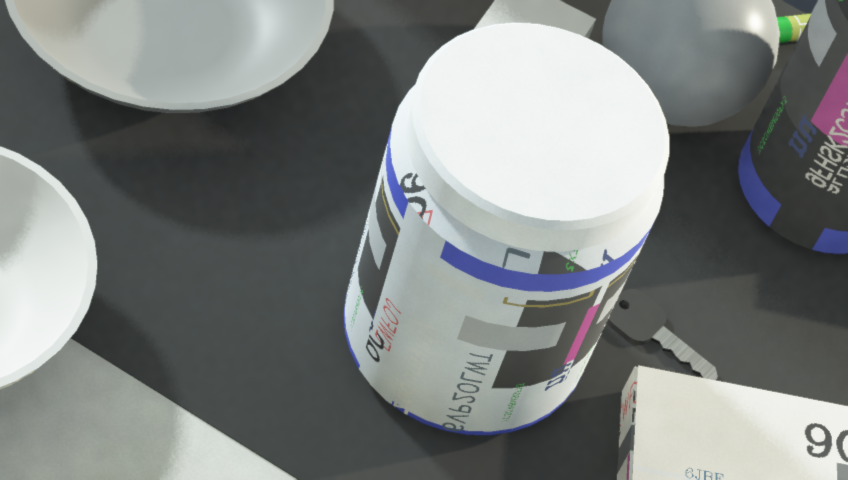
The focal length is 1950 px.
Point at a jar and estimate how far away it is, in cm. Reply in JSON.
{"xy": [503, 226], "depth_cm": 56.9}
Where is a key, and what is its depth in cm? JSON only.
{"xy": [651, 327], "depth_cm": 69.9}
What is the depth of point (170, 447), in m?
0.640
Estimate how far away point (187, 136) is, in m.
0.715
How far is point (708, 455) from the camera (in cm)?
65.4
